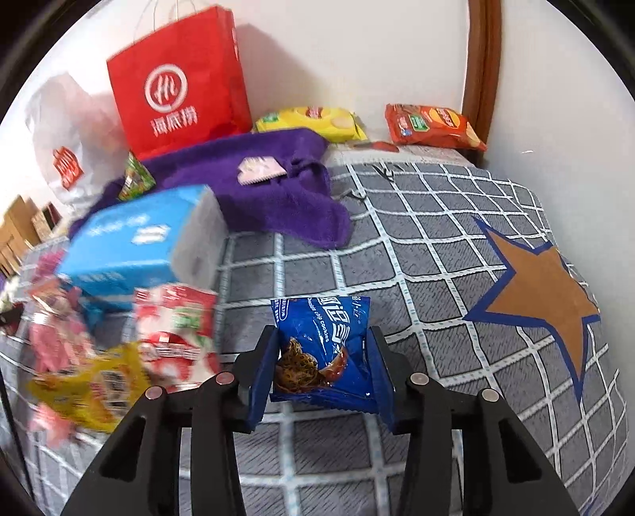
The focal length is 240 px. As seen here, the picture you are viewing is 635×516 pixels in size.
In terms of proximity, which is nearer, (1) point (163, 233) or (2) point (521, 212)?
(1) point (163, 233)

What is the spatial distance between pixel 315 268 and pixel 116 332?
0.177 metres

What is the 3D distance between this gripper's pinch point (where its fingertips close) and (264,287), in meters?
0.064

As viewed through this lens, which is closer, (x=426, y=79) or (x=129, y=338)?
(x=129, y=338)

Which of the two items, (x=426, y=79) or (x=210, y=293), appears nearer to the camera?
(x=210, y=293)

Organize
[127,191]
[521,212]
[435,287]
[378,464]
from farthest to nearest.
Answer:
[127,191]
[521,212]
[435,287]
[378,464]

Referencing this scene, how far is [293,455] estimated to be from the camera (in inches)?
3.70

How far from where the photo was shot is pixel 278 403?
0.386 ft

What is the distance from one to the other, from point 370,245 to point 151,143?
0.420m

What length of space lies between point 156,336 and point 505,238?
0.983 feet

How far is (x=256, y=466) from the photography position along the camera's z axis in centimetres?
8.9

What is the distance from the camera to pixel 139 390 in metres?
0.100

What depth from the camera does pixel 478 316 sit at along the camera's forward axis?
14.0 cm

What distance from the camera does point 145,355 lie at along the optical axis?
11.3cm

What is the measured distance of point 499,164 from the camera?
0.373 meters

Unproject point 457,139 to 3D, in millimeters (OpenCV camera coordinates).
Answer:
(249, -242, 355)

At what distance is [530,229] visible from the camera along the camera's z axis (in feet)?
0.686

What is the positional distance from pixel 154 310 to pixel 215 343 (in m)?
0.045

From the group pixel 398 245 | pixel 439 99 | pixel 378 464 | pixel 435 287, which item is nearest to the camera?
pixel 378 464

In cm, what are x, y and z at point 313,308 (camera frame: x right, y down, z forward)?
(-0.4, 1.8, 11.8)

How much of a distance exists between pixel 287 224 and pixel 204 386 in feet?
0.501

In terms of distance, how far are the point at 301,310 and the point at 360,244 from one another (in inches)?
3.66

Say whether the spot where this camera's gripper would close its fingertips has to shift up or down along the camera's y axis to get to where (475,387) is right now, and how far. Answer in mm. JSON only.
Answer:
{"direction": "down", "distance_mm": 30}

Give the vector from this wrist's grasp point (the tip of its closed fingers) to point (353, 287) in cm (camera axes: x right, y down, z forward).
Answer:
(2.0, -2.5, 3.6)

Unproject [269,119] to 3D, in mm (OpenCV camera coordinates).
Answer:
(-87, -249, 343)

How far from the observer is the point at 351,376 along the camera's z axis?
10.5 cm

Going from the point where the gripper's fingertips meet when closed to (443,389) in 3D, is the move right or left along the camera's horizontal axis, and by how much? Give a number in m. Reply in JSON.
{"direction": "right", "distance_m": 0.040}
